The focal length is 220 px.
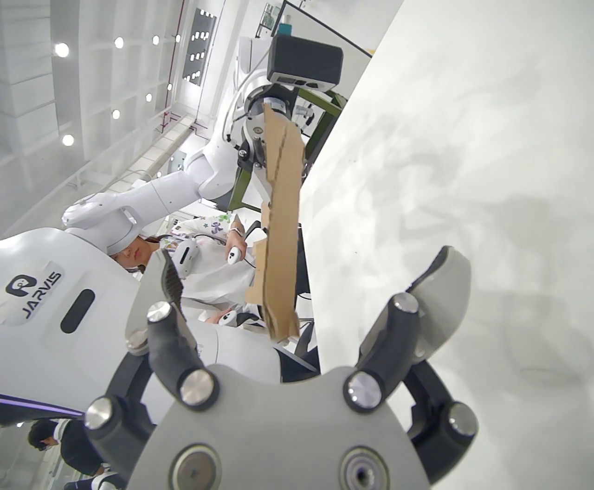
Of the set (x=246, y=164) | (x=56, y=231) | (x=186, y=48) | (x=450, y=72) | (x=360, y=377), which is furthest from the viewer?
(x=186, y=48)

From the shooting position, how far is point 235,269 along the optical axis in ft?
3.06

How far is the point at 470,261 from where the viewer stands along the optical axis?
21.0 cm

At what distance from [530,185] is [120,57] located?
6.33 metres

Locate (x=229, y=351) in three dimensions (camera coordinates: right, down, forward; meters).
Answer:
(-0.140, 0.268, 0.474)

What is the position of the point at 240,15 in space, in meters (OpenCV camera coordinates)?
(-1.130, -4.663, 4.534)

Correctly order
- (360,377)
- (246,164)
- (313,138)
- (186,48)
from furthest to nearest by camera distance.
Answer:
(186,48) → (313,138) → (246,164) → (360,377)

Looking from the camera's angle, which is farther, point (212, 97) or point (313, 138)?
point (212, 97)

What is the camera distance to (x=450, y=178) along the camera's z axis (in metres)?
0.26

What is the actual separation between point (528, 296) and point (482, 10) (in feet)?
1.19

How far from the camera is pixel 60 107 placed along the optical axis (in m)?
3.37

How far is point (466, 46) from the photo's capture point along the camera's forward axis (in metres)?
0.27

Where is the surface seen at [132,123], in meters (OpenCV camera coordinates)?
(-3.905, -2.597, 5.194)

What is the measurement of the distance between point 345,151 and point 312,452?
541mm

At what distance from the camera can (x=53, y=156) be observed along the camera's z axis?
3.58m

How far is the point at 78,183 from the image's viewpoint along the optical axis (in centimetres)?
423.7

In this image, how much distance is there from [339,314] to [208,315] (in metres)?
0.69

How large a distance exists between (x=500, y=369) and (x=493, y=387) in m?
0.02

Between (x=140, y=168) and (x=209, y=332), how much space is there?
626.1 centimetres

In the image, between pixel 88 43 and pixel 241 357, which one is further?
pixel 88 43

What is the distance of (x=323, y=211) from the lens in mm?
546

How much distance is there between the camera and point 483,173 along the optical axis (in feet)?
0.72

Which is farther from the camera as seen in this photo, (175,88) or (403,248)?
(175,88)
